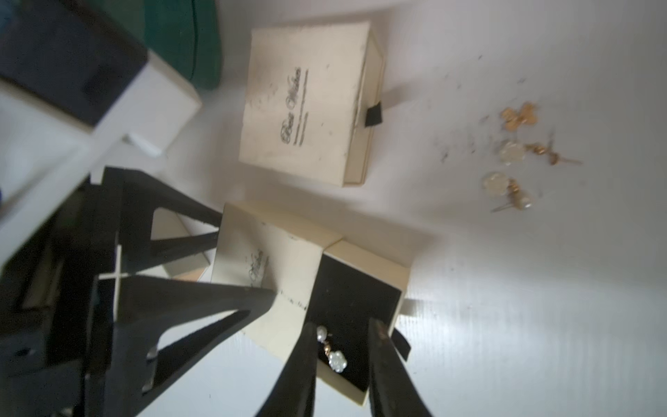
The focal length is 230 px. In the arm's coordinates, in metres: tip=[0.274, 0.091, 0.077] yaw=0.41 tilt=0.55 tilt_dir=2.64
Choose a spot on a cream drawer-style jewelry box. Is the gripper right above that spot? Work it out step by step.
Cream drawer-style jewelry box: at (274, 274)
Spot straight below the gripper: (358, 305)
Error right in the picture ~ -0.054 m
Error up in the picture ~ 0.008 m
Picture right, in the arm's axes = (cos(yaw), sin(yaw)) = (cos(0.41), sin(0.41)) = (0.917, 0.399)
Picture up, in the arm's axes = (-sin(yaw), cos(yaw)) = (-0.399, 0.917)
Move = error right * picture right + error up * picture up = -0.054 * (0.917, 0.399) + 0.008 * (-0.399, 0.917) = (-0.053, -0.014) m
Goal = tip + move = (0.274, 0.091) + (-0.053, -0.014) = (0.221, 0.077) m
Length of the move = sqrt((-0.053)**2 + (-0.014)**2) = 0.055 m
Lined up (within 0.02 m)? 0.055 >= 0.02, so no
